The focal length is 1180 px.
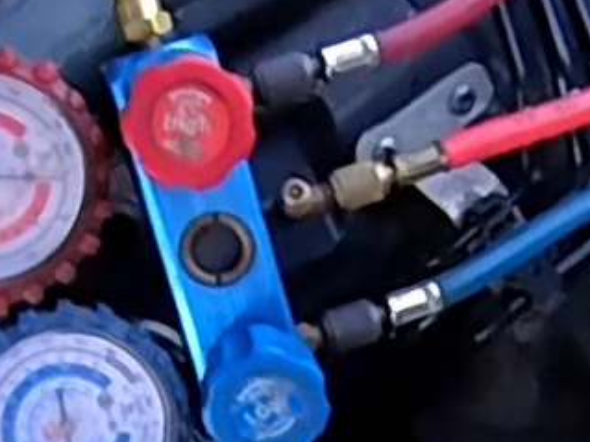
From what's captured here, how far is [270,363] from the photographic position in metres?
0.349

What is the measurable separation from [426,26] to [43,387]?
0.171 metres

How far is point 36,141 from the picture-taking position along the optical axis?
362 mm

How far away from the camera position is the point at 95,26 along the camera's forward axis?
422 millimetres

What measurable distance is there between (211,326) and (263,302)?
0.062 feet

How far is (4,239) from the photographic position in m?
0.364

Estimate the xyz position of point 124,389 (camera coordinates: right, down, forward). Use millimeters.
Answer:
(-55, 55, 381)

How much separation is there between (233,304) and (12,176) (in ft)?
0.264

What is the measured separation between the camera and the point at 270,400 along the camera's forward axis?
0.351m

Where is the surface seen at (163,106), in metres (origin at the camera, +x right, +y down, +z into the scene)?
(-0.037, -0.032, 0.331)

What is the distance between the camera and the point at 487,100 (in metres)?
0.472

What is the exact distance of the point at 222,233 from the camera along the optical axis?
374 millimetres

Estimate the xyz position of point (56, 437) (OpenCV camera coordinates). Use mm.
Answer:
(-78, 71, 379)

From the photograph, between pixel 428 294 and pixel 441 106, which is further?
pixel 441 106

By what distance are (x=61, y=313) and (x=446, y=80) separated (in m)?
0.184

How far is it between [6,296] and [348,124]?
0.158m

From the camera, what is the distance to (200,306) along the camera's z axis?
37.2 centimetres

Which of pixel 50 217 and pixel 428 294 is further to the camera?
pixel 428 294

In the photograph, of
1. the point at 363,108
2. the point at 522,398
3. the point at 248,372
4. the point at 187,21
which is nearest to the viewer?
the point at 248,372

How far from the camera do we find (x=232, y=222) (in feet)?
1.216

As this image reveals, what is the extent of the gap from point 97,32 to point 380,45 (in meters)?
0.105

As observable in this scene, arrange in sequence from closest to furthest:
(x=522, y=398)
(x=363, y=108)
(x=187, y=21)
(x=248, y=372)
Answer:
(x=248, y=372) → (x=187, y=21) → (x=363, y=108) → (x=522, y=398)
